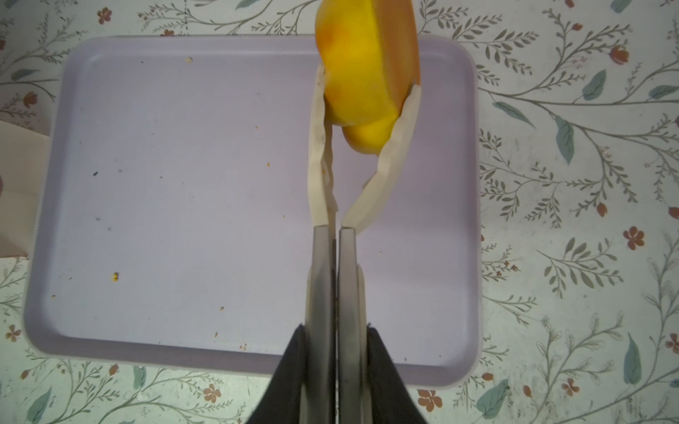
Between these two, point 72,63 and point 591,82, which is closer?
point 591,82

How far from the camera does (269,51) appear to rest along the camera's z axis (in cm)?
22.6

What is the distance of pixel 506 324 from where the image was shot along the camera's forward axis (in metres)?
0.193

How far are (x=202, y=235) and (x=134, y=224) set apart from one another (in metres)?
0.065

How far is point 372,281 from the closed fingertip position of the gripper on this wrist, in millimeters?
110

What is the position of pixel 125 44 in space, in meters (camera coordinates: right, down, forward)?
(-0.209, -0.150, 0.235)

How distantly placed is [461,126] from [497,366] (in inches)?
7.41

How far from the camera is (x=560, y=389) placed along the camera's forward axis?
0.611 feet

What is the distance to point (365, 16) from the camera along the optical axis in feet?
0.297

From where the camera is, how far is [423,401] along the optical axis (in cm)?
19.1

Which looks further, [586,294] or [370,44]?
[586,294]

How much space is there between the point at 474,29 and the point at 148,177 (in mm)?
329

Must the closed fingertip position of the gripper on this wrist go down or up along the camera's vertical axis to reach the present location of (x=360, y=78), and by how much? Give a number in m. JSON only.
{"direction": "up", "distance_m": 0.100}

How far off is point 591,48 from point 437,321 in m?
0.266

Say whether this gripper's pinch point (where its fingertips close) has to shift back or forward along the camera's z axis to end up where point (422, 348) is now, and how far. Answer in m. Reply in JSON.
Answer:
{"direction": "forward", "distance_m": 0.098}

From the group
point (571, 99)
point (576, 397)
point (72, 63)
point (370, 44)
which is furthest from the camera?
point (72, 63)

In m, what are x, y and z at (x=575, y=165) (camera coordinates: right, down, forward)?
(0.204, -0.033, 0.203)

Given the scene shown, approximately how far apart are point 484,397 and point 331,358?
0.194m

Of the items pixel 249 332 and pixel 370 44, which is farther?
pixel 249 332

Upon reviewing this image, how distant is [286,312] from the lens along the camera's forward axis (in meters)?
0.201

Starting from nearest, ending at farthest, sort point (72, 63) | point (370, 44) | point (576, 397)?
point (370, 44) < point (576, 397) < point (72, 63)

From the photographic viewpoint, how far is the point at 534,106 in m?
0.211

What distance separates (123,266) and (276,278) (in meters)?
0.139

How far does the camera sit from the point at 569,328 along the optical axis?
0.190 metres

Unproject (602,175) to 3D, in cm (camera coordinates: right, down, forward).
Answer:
(22.5, -2.5, 20.1)

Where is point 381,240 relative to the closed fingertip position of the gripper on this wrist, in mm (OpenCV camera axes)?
(39, -24, 108)

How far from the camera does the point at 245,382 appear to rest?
200mm
